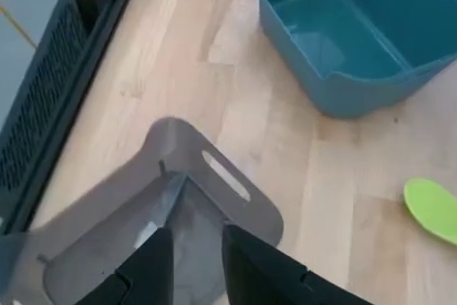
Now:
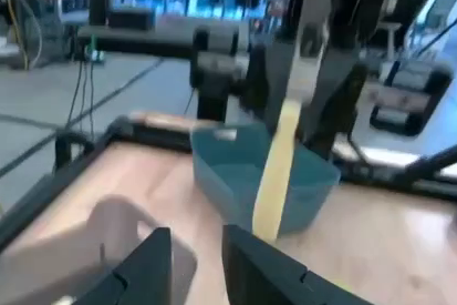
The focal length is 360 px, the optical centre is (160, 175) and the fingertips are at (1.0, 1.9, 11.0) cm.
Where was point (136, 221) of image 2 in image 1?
[200, 150]
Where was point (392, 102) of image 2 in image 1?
out of view
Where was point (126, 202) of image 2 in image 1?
[184, 121]
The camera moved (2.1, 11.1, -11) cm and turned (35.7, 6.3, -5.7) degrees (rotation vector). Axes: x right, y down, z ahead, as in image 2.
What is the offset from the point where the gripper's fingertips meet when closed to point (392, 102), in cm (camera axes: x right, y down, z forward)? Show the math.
Same point in image 1: out of view, so can't triangulate
Depth by eye ≈ 26.6 cm
Right of the camera ≈ 17.4 cm
Down from the camera ≈ -5.5 cm
From the fingertips = (right, down, depth) - fingertips = (17.4, -5.5, 26.6) - (1.0, 1.9, 11.0) = (16.4, -7.4, 15.6) cm
Between the fingers? no
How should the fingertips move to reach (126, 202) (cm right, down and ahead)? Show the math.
Same point in image 1: (184, 121)
Lens distortion: small
Corrected for the turn = (184, 121) rotated by (-35.7, -6.3, 5.7) degrees = (137, 360)
Parallax in y = 360 - 202 = 158 px
Pixels from centre = 360 - 175 = 185 px
Depth = (focal length · move down - pixels from centre · move ahead) / parallax = (360 · 11.1 - 185 · (-11)) / 158 = (3996 - (-2035)) / 158 = 6031 / 158 = 38.2 cm
Right of the camera = (x - centre x) · depth / focal length = (126 - 160) · 38.2 / 360 = -3.6 cm
Down from the camera = (y - centre y) · depth / focal length = (202 - 175) · 38.2 / 360 = 2.9 cm
From the fingertips = (right, down, depth) - fingertips = (-3.6, 2.9, 38.2) - (1.0, 1.9, 11.0) = (-4.6, 1.0, 27.2) cm
Between the fingers? no
